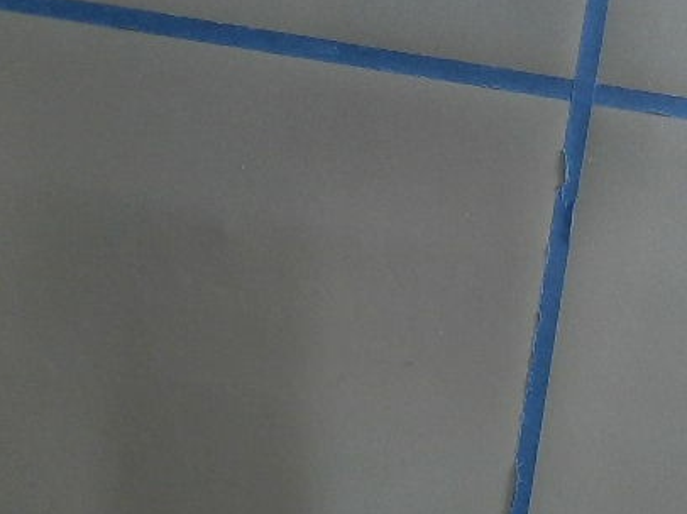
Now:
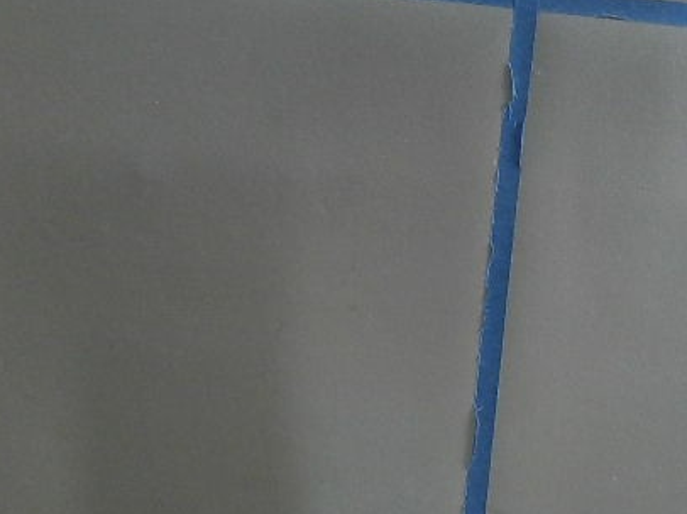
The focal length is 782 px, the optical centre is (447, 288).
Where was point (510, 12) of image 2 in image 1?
[567, 104]
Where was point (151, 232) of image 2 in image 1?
[229, 285]
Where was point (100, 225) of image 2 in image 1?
[183, 276]
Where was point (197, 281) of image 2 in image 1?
[267, 332]
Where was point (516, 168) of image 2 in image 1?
[565, 244]
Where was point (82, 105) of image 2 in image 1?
[175, 167]
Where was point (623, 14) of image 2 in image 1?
[669, 111]
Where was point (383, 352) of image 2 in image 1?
[433, 406]
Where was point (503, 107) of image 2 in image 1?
[556, 188]
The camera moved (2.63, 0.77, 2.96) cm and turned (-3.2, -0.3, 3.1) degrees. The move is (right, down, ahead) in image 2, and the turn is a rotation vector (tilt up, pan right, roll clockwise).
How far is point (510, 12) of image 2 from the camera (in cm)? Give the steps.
In image 1: (567, 104)
Lens distortion: small
With the camera's turn undone = (567, 104) rotated by (3.2, 0.3, -3.1) degrees = (562, 51)
Parallax in x = 562 - 510 = 52 px
Pixels from centre = 562 - 447 = 115 px
Depth = (focal length · move right - pixels from centre · move ahead) / parallax = (782 · 2.63 - 115 · 2.96) / 52 = (2056.66 - 340.4) / 52 = 1716.26 / 52 = 33.0 cm
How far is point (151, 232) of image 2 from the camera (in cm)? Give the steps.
In image 1: (229, 285)
Lens distortion: small
With the camera's turn undone = (229, 285) rotated by (3.2, 0.3, -3.1) degrees = (232, 253)
Parallax in x = 232 - 151 = 81 px
Pixels from centre = 232 - 447 = -215 px
Depth = (focal length · move right - pixels from centre · move ahead) / parallax = (782 · 2.63 - (-215) · 2.96) / 81 = (2056.66 - (-636.4)) / 81 = 2693.06 / 81 = 33.2 cm
